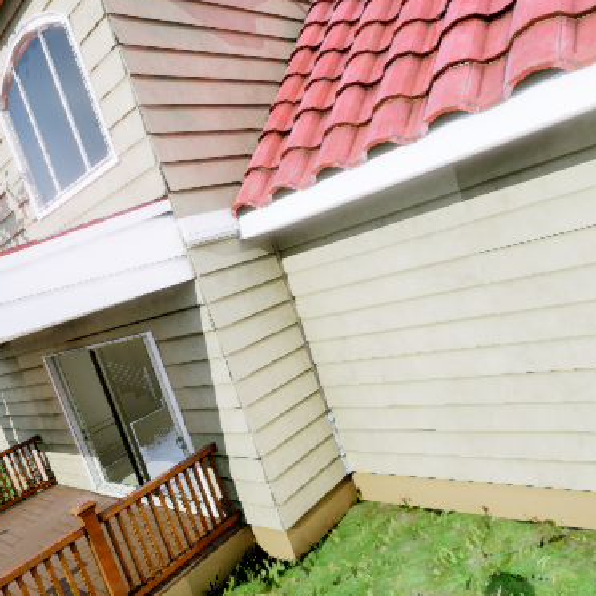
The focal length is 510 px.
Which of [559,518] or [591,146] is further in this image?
[559,518]

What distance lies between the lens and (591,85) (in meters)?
2.86

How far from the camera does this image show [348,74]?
4477mm

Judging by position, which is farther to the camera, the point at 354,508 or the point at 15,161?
the point at 15,161

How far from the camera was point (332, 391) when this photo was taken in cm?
537

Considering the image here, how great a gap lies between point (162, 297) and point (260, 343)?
1.04m

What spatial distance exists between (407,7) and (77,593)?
17.8ft

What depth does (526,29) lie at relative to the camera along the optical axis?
3186 mm

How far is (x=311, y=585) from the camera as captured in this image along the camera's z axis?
4365 millimetres

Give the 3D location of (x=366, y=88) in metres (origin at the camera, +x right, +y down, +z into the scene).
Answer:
(0.56, -1.72, 4.34)

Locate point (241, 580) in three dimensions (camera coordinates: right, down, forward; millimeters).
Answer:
(-536, 2674, 4698)

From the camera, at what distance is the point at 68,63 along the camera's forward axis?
4.94 m

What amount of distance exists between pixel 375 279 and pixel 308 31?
3.06m

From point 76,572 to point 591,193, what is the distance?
5.77m

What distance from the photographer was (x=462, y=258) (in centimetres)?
409

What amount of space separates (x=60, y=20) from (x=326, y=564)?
549cm

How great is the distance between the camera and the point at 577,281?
3592 mm

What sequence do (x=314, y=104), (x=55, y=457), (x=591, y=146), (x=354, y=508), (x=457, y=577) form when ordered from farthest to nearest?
1. (x=55, y=457)
2. (x=354, y=508)
3. (x=314, y=104)
4. (x=457, y=577)
5. (x=591, y=146)

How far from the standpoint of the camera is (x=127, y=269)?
4.09 meters

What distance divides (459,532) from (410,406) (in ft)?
3.84

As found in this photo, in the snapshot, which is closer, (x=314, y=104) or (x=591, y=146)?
(x=591, y=146)

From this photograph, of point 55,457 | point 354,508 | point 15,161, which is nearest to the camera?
point 354,508

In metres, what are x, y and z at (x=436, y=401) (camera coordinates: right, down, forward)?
(1.24, 0.94, 4.57)
